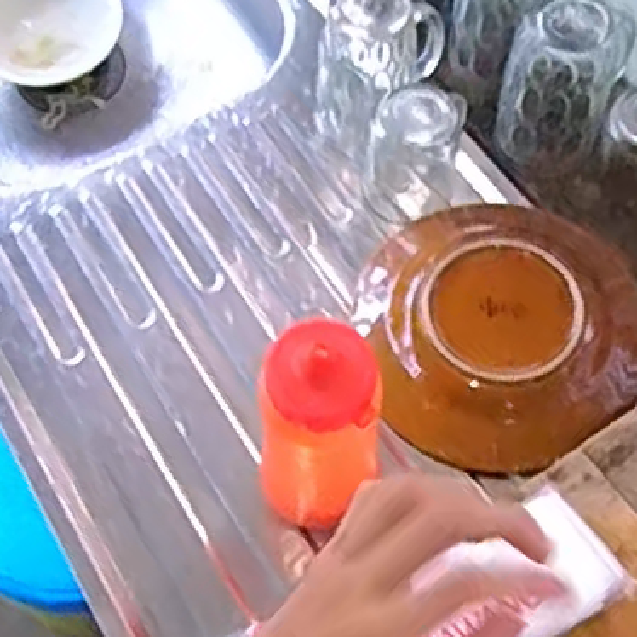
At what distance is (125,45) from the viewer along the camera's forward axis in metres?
1.043

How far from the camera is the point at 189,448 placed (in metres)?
0.693

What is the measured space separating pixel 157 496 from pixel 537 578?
0.366 m

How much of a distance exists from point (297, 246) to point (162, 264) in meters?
0.105

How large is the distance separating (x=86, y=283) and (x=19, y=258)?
0.062 m

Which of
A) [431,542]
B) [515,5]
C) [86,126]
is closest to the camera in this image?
[431,542]

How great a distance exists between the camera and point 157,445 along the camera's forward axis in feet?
2.302

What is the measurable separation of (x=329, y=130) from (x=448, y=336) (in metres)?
0.227

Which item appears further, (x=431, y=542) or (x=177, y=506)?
(x=177, y=506)

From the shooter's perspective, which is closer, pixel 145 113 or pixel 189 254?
pixel 189 254

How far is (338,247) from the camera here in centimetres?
80.3

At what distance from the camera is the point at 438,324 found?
0.736 metres

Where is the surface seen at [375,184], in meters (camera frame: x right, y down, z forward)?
(0.045, -0.108, 0.831)

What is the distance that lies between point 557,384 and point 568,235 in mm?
125

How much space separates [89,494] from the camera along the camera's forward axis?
28.18 inches

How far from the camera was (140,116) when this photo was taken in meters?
1.034

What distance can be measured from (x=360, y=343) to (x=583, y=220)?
0.306 m

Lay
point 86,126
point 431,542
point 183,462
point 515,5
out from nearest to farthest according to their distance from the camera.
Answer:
point 431,542 → point 183,462 → point 515,5 → point 86,126

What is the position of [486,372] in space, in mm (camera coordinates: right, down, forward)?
(117, 37, 729)

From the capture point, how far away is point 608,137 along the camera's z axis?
2.472 ft

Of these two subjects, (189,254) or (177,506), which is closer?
(177,506)

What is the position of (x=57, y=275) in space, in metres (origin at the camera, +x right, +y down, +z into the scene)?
(-0.203, -0.034, 0.790)

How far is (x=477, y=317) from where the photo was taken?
72.5 centimetres
